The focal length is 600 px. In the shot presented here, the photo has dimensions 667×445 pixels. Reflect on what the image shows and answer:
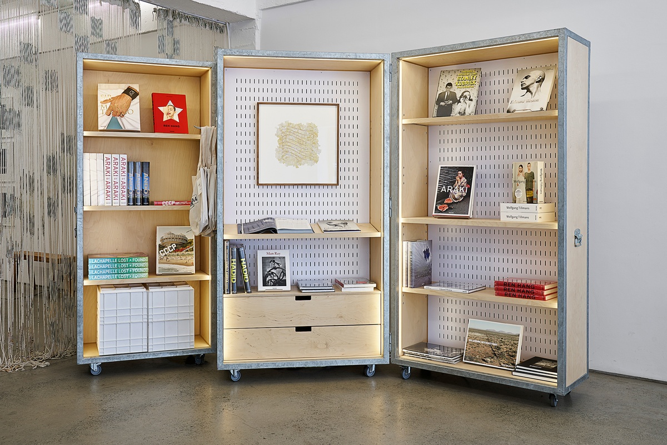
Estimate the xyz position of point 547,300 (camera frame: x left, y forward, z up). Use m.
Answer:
(-1.16, 3.27, -0.42)

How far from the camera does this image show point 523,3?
4.06 m

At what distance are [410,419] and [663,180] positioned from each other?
210 cm

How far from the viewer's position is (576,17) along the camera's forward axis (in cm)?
388

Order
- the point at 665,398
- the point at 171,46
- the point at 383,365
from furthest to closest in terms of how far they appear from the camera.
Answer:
the point at 171,46, the point at 383,365, the point at 665,398

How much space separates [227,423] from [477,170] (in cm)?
208

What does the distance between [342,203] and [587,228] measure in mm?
1461

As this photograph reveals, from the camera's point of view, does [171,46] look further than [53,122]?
Yes

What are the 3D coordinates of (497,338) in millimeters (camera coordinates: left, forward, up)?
(-962, 3541, -680)

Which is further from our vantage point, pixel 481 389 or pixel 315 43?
pixel 315 43

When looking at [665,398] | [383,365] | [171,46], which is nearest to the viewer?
[665,398]

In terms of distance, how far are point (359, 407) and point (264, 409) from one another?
19.9 inches

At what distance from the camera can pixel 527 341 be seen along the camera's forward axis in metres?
3.64

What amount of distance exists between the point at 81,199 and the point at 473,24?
9.45 ft

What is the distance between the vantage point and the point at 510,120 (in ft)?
11.5

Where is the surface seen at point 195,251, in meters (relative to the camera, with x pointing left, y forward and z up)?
(0.97, 4.27, -0.21)

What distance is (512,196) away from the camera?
360 cm

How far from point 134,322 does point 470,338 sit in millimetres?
2087

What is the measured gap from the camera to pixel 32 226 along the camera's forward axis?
4020 mm

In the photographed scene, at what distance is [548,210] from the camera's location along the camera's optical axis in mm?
3342

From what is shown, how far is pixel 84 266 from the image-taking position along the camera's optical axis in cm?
396

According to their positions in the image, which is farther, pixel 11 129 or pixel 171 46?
pixel 171 46

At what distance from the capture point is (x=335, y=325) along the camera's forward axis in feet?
12.1
